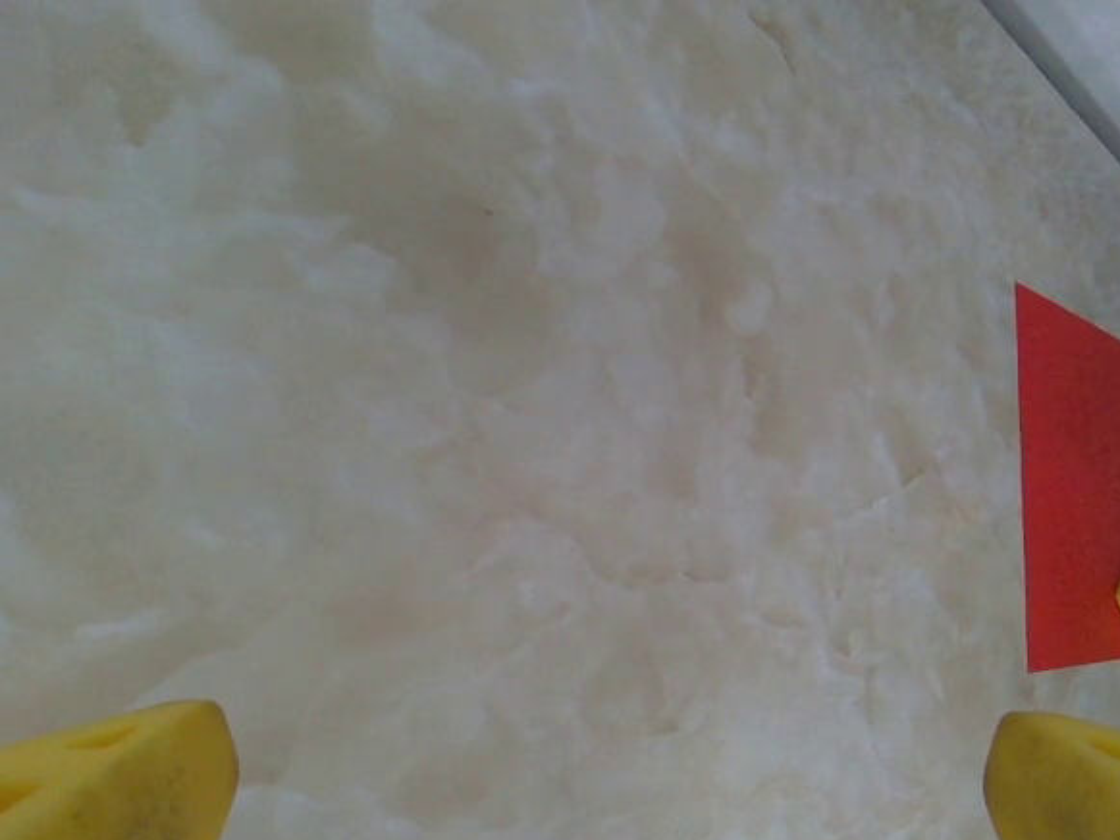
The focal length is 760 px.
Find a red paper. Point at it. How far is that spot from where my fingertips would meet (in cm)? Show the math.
Where the fingertips would meet: at (610, 745), depth ≈ 9.4 cm
Red paper: at (1086, 434), depth ≈ 42.6 cm
Ahead = object depth − fingertip depth = 42.6 − 9.4 = 33.2 cm
Right of the fingertips ≈ 27.3 cm
Down from the fingertips ≈ -5.4 cm
Distance = √(ahead² + right² + down²) = √(33.2² + 27.3² + (-5.4)²) = 43.3 cm
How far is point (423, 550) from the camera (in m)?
0.175
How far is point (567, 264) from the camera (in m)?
0.207
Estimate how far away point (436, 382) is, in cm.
18.0
